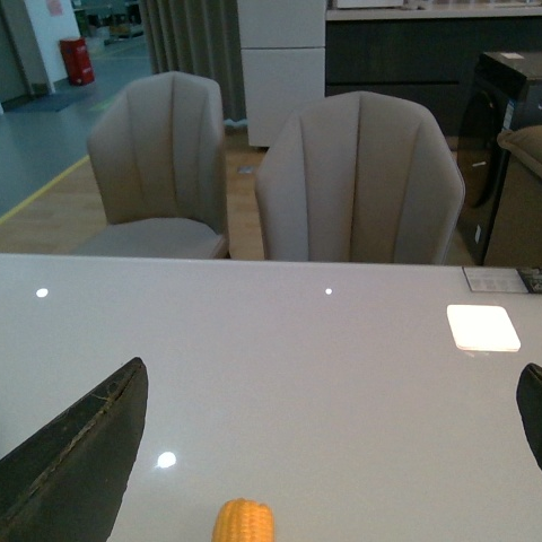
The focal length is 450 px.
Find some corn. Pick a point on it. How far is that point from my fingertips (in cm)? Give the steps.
Where the fingertips would meet: at (330, 377), depth: about 10.0 cm
Corn: at (245, 519), depth: about 36.7 cm
Forward = object depth - fingertip depth = 36.7 - 10.0 = 26.7 cm
Right of the fingertips: about -4.9 cm
Down from the fingertips: about 17.8 cm
Straight-line distance = sqrt(forward^2 + right^2 + down^2) = sqrt(26.7^2 + (-4.9)^2 + 17.8^2) = 32.5 cm
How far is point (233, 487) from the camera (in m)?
0.46
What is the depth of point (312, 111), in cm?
100.3
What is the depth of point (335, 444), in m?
0.50
